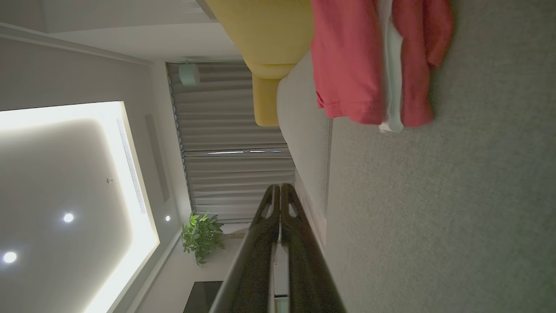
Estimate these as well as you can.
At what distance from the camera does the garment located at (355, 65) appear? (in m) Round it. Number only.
0.16
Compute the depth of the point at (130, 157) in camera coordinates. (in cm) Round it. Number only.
289
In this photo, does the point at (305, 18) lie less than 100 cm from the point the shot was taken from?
yep
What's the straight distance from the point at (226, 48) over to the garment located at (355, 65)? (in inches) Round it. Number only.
108
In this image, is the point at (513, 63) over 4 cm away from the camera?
yep
